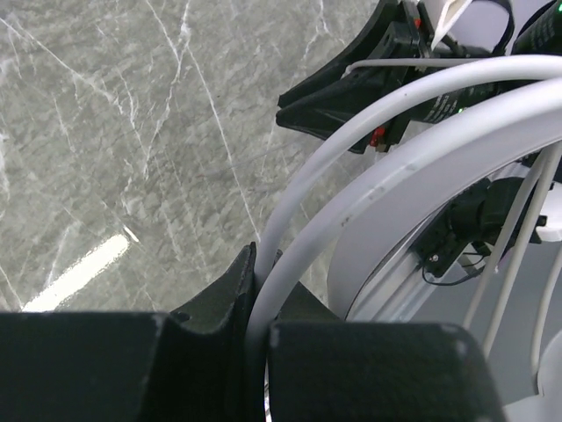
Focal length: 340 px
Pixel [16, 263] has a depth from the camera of 39 centimetres.
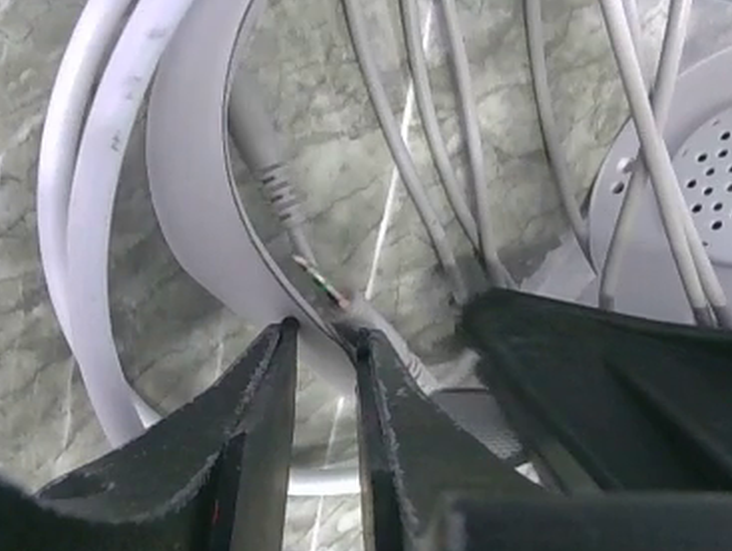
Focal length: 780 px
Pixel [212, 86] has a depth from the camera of 13 centimetres.
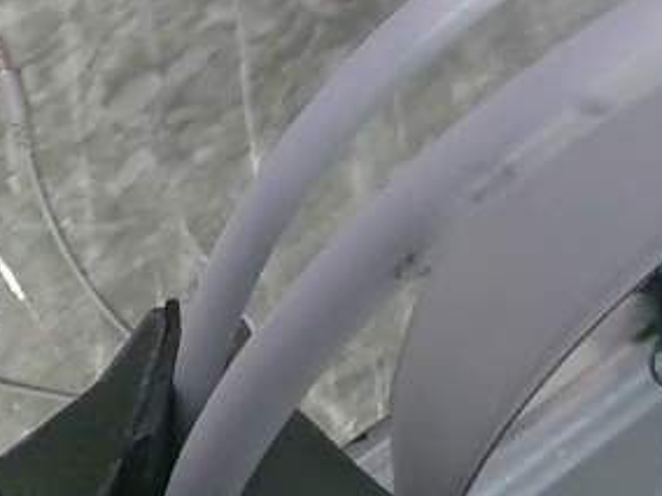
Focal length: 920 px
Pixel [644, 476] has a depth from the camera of 57 centimetres.
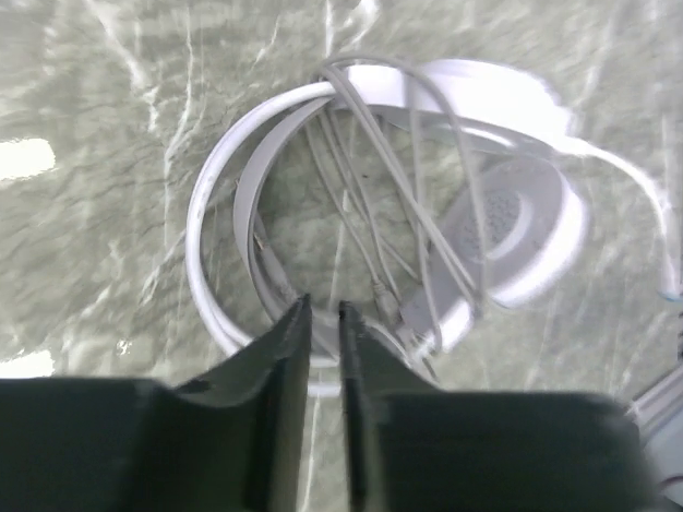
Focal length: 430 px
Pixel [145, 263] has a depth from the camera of 22 centimetres.
